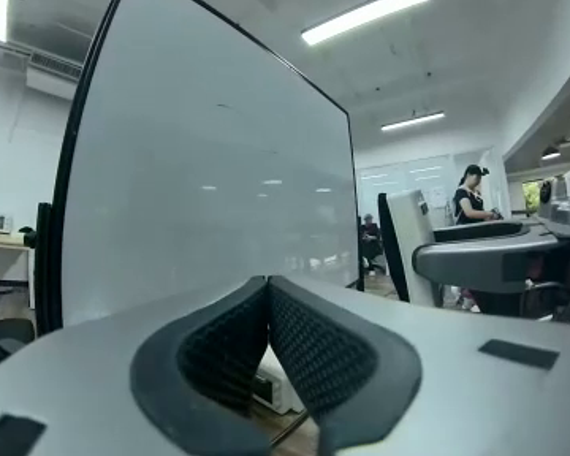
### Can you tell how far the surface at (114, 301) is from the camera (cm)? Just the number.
36.2

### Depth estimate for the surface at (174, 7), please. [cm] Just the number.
38.9

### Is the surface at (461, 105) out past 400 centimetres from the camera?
yes

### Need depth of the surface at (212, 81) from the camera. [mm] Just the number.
510

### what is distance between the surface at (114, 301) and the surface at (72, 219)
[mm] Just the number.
158

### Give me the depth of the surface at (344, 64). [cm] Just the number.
366.5

